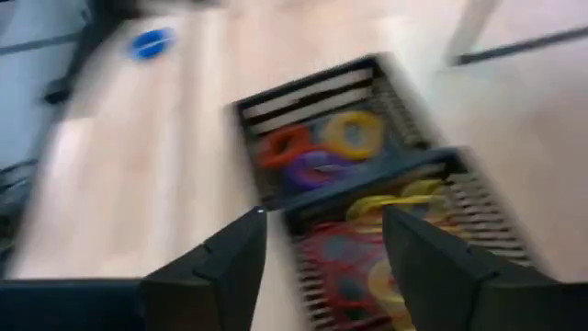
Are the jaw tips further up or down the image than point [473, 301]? Up.
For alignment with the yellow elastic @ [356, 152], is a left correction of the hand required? Nope.
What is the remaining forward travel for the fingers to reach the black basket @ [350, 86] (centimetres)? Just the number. 20.9
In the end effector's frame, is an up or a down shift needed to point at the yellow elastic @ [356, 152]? down
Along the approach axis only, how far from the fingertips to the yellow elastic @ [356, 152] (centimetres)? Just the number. 17.7
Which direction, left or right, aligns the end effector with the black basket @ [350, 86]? right
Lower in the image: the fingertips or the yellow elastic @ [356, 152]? The fingertips.
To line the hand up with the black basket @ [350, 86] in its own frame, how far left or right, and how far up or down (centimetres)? 4.4 right and 2.6 up
